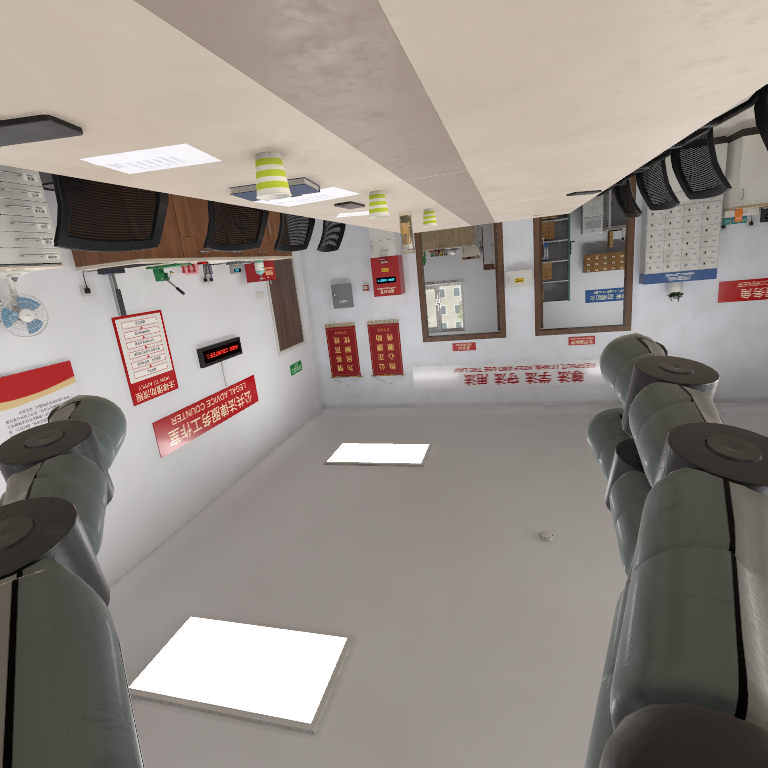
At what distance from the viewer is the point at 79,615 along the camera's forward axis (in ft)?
0.203

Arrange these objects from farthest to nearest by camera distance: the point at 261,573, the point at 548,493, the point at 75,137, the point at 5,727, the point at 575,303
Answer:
1. the point at 575,303
2. the point at 548,493
3. the point at 261,573
4. the point at 75,137
5. the point at 5,727

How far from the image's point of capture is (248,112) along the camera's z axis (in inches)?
27.16

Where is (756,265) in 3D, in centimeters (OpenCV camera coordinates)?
(449.8, -143.1, 544.5)

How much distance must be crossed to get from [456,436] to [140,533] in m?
3.621

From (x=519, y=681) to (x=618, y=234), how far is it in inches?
346.06

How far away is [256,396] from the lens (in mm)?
5614

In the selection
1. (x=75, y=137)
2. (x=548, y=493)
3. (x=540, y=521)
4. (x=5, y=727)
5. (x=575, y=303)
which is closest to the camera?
(x=5, y=727)

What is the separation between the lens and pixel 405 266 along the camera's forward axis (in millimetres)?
6542

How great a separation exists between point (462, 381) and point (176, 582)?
4.584 metres

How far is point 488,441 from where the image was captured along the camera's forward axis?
217.05 inches

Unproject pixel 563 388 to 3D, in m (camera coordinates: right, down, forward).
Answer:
(2.559, 0.064, 6.429)

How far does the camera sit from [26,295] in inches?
118.09

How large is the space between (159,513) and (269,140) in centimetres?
402.3

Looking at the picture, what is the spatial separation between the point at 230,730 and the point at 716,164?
3.523 meters

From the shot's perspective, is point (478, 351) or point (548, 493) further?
point (478, 351)

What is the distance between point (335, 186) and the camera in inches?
54.08

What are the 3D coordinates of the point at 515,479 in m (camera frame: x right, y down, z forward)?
(1.320, 0.959, 4.525)

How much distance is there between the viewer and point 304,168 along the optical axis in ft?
3.594

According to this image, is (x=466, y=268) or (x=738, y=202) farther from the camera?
(x=466, y=268)

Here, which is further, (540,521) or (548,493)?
(548,493)

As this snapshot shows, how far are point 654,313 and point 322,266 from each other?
4651mm

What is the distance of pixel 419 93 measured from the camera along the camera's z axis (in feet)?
2.254
